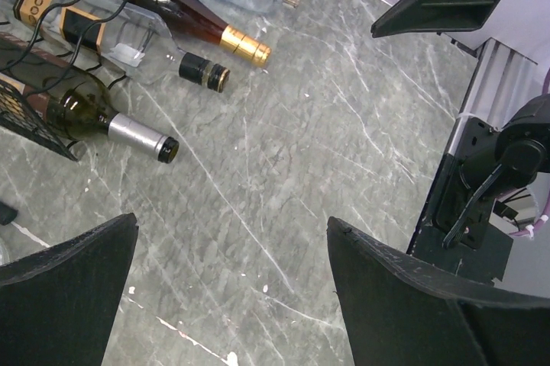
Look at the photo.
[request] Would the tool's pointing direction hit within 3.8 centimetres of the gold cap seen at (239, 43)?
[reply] no
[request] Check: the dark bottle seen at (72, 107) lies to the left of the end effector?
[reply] yes
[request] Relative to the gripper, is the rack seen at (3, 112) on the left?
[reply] yes
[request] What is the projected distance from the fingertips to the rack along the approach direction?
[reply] about 20 centimetres
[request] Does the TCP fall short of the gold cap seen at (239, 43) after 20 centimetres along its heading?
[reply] yes
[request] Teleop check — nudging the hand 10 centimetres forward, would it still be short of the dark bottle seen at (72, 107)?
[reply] yes
